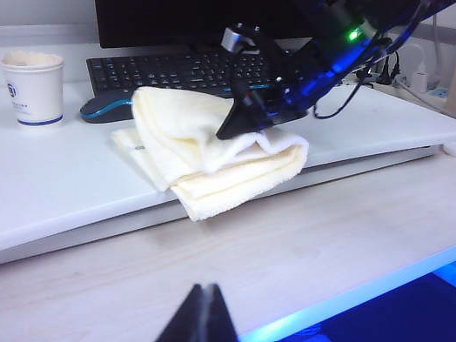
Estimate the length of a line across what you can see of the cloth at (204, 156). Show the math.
Physical size ≈ 18.1 cm
Endpoints: (134, 119), (268, 190)
Size in the image = √((268 - 134)² + (190 - 119)²) = 152 px
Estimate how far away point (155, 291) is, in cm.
35.3
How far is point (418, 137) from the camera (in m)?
0.576
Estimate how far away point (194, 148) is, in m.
0.437
